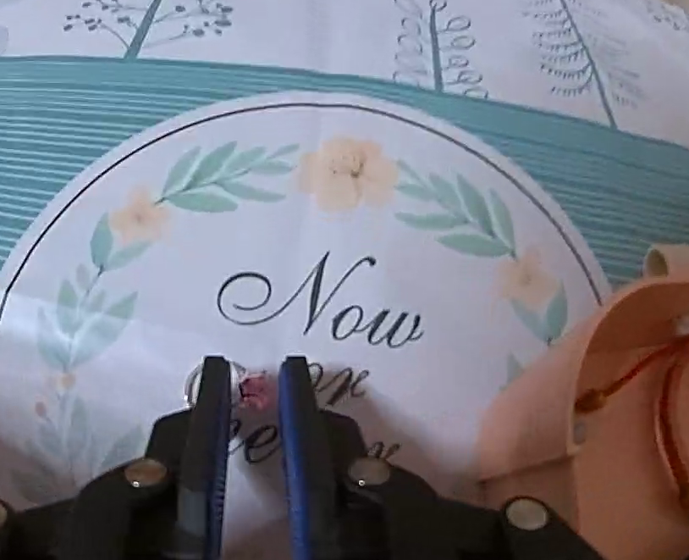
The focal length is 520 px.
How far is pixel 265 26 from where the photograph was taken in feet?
0.661

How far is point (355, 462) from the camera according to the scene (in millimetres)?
87

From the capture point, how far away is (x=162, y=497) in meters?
0.073

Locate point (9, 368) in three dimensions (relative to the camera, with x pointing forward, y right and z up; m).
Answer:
(0.127, -0.096, -0.028)

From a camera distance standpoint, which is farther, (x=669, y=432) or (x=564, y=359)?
(x=669, y=432)

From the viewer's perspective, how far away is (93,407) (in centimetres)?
12.7

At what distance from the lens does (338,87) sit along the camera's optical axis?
0.187m

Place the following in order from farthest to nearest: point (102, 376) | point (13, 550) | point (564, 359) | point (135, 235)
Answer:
point (135, 235) → point (102, 376) → point (564, 359) → point (13, 550)

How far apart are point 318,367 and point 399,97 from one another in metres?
0.108

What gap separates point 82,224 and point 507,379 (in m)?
0.139

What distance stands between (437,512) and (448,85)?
166 mm

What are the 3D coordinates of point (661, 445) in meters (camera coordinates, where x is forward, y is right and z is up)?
(0.134, 0.100, -0.052)

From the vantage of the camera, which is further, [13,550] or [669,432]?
[669,432]

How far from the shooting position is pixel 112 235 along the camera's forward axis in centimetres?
15.1

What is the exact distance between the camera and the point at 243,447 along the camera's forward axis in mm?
128

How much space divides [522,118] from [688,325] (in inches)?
4.11

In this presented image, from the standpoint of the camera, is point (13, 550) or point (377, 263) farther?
point (377, 263)

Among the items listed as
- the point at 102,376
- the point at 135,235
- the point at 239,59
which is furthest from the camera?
the point at 239,59

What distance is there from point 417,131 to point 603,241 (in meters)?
0.078

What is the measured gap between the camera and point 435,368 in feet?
0.468

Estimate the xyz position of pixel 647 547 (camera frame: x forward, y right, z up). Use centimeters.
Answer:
(12.1, 9.4, -8.0)

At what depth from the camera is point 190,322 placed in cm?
14.1

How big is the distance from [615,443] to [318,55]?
176 mm
